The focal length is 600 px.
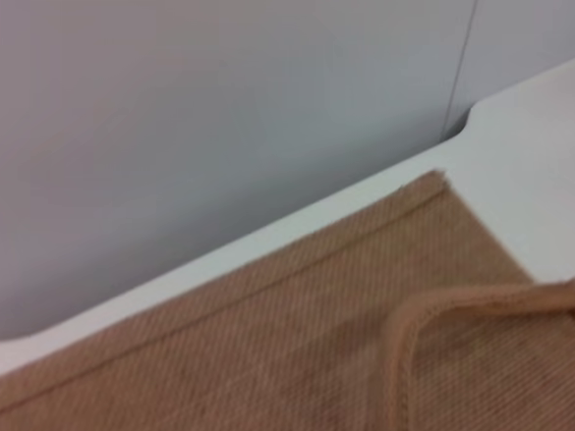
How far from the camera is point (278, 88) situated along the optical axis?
1.079 ft

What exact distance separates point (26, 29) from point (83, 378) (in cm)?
13.6

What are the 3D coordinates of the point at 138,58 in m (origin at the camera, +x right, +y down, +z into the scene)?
(-0.066, -0.070, 0.266)

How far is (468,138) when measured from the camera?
41.3 centimetres

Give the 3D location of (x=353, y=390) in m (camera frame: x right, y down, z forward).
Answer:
(0.026, 0.070, 0.239)

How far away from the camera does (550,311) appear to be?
275 millimetres

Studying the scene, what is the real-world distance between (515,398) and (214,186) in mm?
188

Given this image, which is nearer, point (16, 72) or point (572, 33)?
point (16, 72)

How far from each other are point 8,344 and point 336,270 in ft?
0.504

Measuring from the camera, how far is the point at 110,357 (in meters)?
0.237

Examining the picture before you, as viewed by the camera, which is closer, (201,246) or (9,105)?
(9,105)

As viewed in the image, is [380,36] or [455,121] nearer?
[380,36]

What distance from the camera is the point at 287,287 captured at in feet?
0.882

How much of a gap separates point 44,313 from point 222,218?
0.112 metres

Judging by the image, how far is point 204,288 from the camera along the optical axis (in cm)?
26.1

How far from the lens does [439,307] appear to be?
268 mm

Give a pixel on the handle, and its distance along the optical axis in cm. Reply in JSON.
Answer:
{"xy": [439, 312], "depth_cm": 26.6}

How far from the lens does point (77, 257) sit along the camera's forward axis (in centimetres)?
31.1
